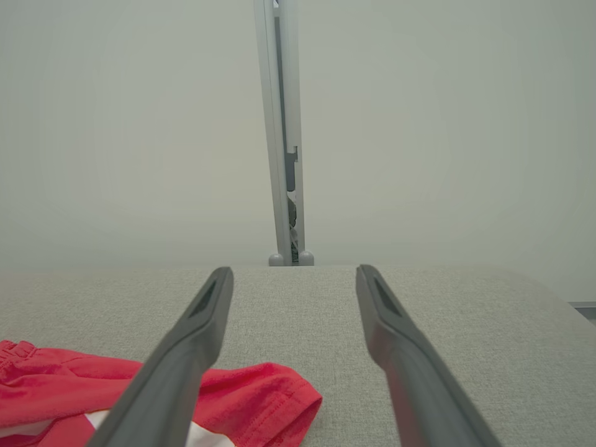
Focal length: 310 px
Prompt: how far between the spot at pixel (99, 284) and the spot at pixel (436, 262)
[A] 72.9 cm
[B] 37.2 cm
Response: [A] 72.9 cm

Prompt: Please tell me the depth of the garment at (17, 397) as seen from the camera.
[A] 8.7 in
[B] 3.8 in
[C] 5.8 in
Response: [A] 8.7 in

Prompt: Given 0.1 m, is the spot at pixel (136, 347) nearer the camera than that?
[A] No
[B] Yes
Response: [A] No

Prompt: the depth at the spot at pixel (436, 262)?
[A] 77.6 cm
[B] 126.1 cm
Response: [A] 77.6 cm

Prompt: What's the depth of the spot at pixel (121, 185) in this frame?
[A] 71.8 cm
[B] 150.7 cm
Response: [A] 71.8 cm

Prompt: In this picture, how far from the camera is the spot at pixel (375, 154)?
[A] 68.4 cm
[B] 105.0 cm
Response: [A] 68.4 cm

